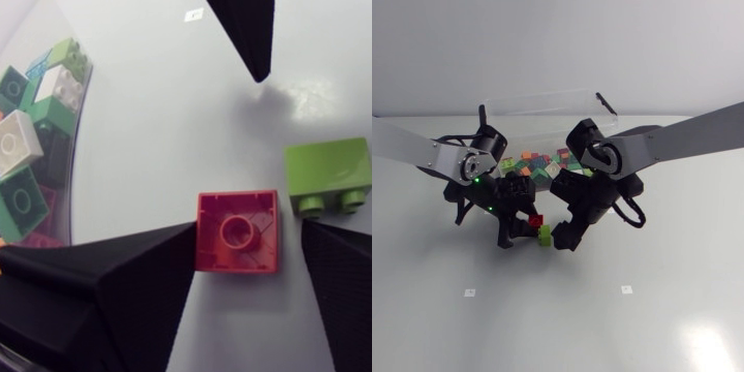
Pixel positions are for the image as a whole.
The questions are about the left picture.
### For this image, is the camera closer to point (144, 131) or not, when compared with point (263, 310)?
nope

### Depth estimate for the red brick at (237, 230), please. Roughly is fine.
4 inches

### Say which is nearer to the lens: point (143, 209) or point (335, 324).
point (335, 324)

